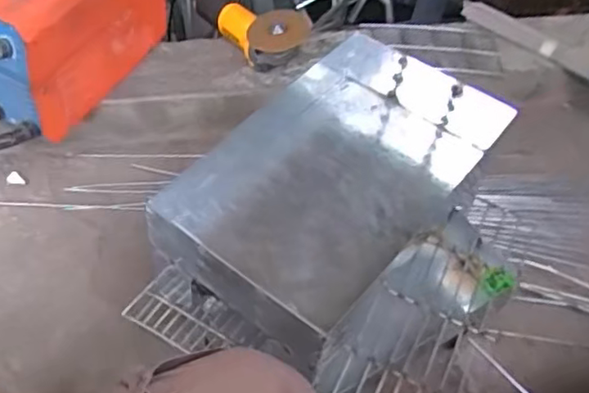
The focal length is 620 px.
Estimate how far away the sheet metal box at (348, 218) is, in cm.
68.2
